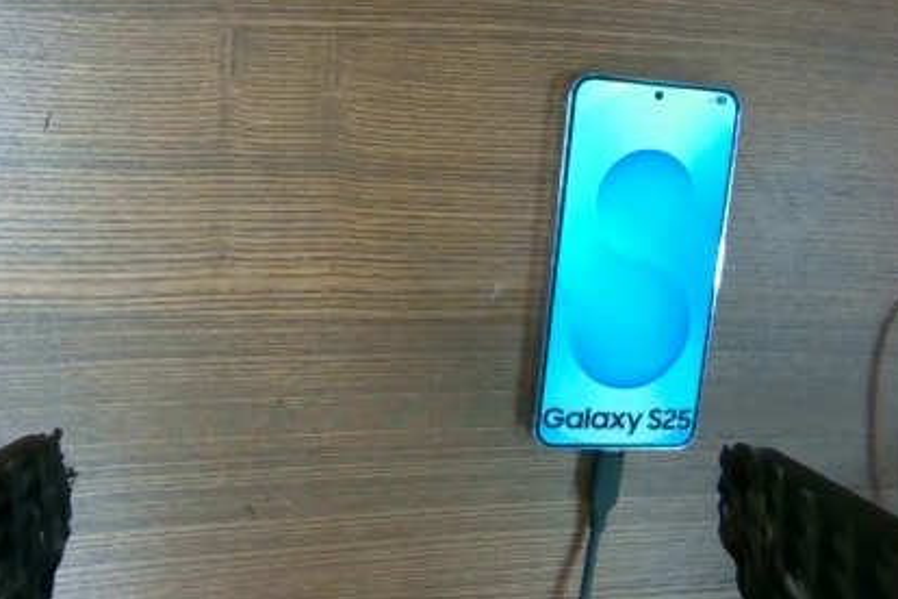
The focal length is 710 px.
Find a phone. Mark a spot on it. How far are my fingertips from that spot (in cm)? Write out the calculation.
Where the fingertips would meet: at (401, 479), depth ~ 9.5 cm
Phone: at (651, 131), depth ~ 26.6 cm
Forward = object depth - fingertip depth = 26.6 - 9.5 = 17.1 cm
Right of the fingertips ~ 9.3 cm
Down from the fingertips ~ -7.1 cm
Distance = sqrt(forward**2 + right**2 + down**2) = sqrt(17.1**2 + 9.3**2 + (-7.1)**2) = 20.7 cm
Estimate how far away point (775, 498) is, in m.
0.086
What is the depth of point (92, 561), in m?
0.258
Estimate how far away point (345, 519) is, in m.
0.274
